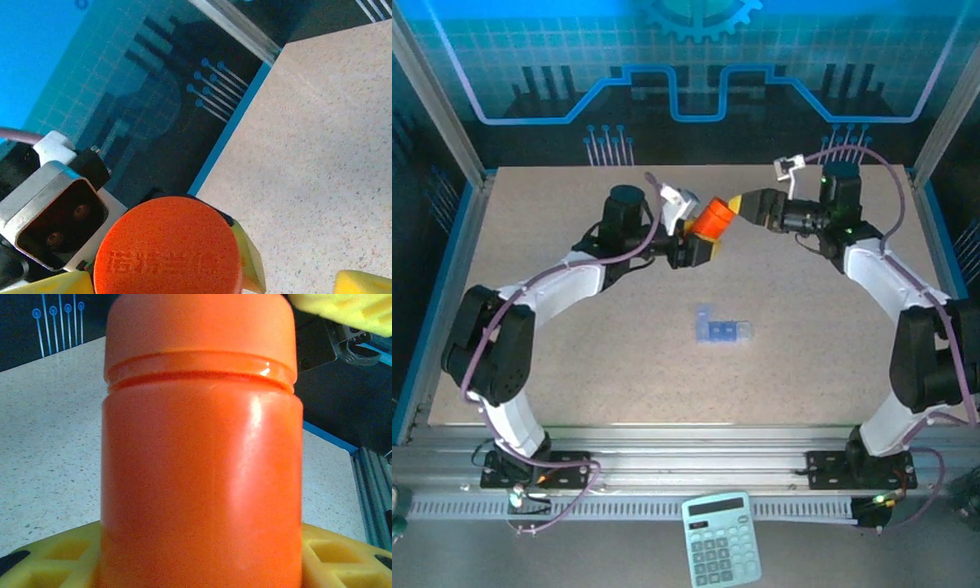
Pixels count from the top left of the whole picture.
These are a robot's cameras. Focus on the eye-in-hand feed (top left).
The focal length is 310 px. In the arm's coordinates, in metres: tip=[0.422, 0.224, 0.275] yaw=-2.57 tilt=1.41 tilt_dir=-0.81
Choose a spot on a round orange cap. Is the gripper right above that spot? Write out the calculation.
Round orange cap: pixel (168, 270)
Spot straight below the gripper: (212, 286)
Offset right in the image ≈ -0.008 m
Offset up in the image ≈ 0.005 m
Image right, in the arm's axes = (cos(yaw), sin(yaw)) = (cos(-2.57), sin(-2.57)) = (-0.841, -0.541)
Image up, in the arm's axes = (-sin(yaw), cos(yaw)) = (0.541, -0.841)
Move = offset right × image right + offset up × image up = -0.008 × (-0.841, -0.541) + 0.005 × (0.541, -0.841) = (0.009, 0.000) m
Target = tip + move = (0.422, 0.224) + (0.009, 0.000) = (0.431, 0.224) m
Length of the move = √(0.009² + 0.000²) = 0.009 m
Lined up (within 0.02 m)? 0.009 < 0.02, so yes
